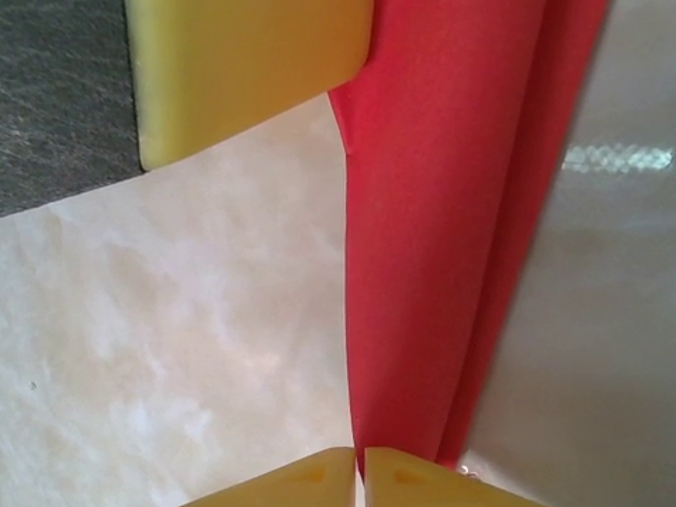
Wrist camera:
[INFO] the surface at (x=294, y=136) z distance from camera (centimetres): 10.7
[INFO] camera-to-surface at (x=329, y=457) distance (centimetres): 8.3
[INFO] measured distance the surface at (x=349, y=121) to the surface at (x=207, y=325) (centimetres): 6.5
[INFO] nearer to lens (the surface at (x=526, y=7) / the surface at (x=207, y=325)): surface at (x=526, y=7)
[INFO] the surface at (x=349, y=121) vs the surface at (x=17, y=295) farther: surface at (x=17, y=295)
